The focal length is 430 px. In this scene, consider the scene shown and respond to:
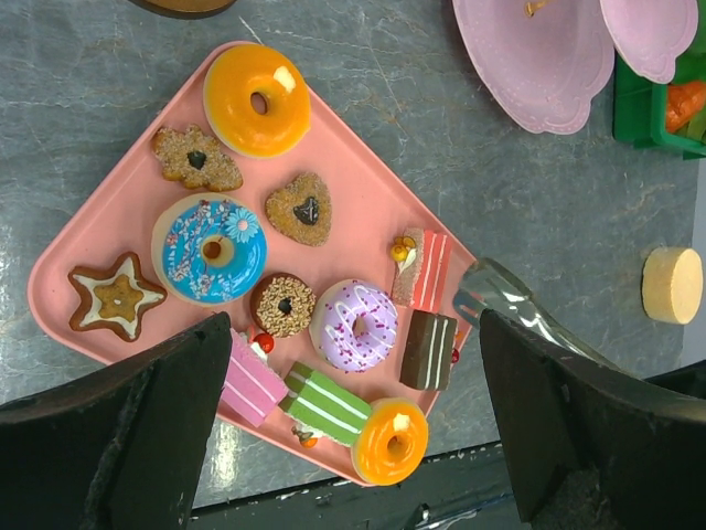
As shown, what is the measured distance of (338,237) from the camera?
1.102 ft

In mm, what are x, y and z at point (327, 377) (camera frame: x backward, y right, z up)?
(-307, -23, -79)

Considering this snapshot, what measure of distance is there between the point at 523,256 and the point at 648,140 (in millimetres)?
243

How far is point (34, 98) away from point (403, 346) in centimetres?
30.4

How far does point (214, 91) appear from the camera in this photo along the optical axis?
9.95 inches

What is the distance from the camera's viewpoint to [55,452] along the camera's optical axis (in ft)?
0.215

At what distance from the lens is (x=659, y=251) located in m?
0.617

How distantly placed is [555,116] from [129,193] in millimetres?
419

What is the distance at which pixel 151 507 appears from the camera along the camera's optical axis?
94 millimetres

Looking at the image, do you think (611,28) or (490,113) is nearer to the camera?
(611,28)

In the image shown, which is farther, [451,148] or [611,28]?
[451,148]

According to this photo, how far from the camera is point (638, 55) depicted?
1.175 ft

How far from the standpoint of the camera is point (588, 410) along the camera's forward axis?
7.7 cm

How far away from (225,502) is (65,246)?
0.201m

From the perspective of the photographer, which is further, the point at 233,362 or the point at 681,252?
the point at 681,252

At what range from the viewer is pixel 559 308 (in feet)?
1.664

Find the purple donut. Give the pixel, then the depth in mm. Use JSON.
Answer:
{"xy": [355, 326], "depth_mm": 328}

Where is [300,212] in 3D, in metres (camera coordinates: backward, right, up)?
(-0.306, -0.042, 0.038)
